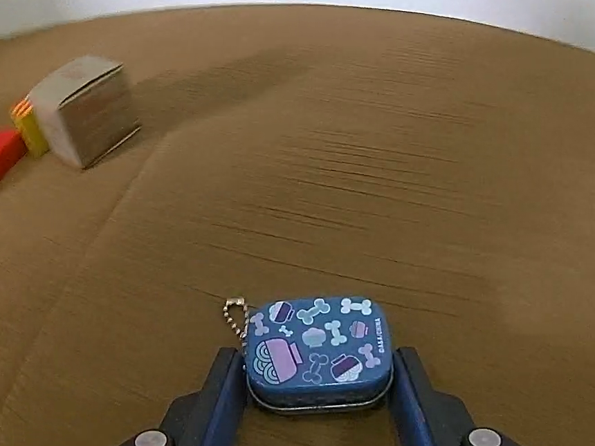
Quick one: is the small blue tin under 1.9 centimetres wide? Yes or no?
No.

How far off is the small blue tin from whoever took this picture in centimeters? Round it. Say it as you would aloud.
Ten centimetres.

